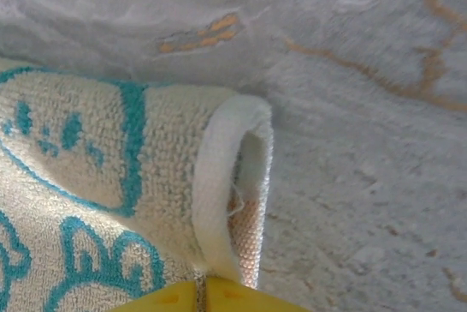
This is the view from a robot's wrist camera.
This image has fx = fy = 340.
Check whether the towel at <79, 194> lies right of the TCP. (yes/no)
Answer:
No.
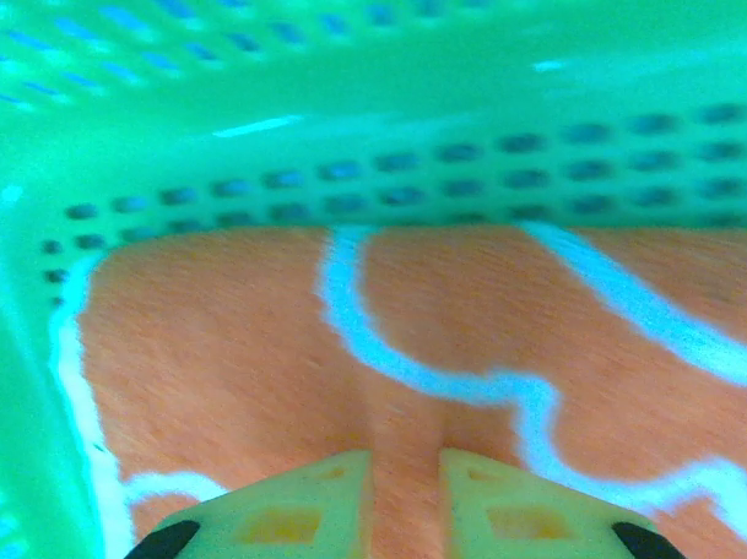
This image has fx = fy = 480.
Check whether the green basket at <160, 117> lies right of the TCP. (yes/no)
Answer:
No.
